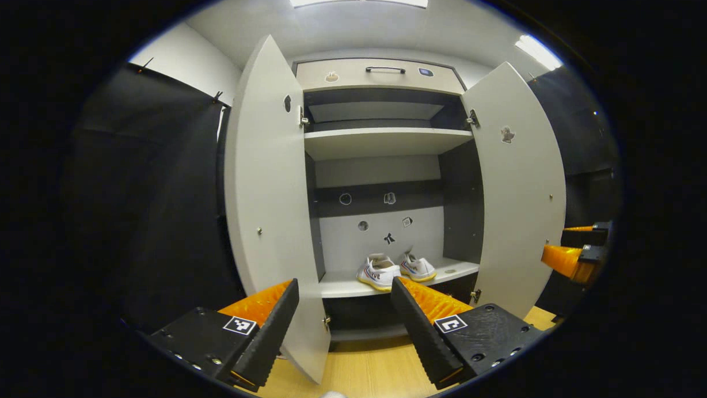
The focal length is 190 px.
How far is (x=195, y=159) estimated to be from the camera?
0.611m

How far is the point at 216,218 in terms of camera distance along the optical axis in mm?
731

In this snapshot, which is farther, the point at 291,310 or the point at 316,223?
the point at 316,223

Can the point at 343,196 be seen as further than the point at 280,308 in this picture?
Yes

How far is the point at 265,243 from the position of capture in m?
0.178

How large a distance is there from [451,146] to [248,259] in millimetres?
624

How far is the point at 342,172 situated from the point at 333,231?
0.242 m

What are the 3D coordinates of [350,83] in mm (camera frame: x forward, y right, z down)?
(380, -4, -333)

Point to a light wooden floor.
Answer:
(374,372)

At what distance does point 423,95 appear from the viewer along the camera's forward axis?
0.432 meters

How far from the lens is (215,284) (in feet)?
2.015

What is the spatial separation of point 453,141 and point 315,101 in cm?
43.0

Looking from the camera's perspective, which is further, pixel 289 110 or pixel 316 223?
pixel 316 223

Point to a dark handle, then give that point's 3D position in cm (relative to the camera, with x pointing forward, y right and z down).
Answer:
(386, 69), at (38.0, 9.1, -40.0)

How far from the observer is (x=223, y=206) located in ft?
2.564

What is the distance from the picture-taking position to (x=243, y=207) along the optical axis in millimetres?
146

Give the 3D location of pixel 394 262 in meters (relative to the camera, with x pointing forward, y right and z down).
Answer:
(0.650, 0.158, 0.272)

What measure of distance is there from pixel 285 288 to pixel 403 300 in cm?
9.2

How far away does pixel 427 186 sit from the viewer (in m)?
0.668
